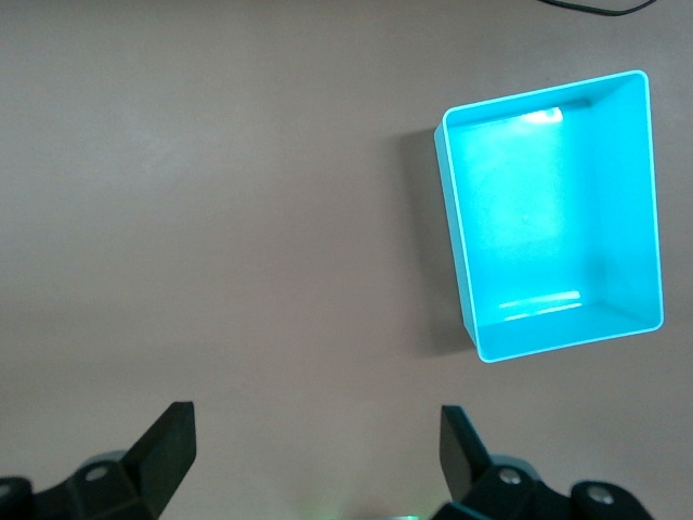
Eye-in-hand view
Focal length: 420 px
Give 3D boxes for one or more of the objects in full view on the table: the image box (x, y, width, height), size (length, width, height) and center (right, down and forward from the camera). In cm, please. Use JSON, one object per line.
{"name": "blue plastic bin", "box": [435, 72, 229, 290], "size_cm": [32.1, 24.5, 9.6], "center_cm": [25.6, -5.2, 55.6]}

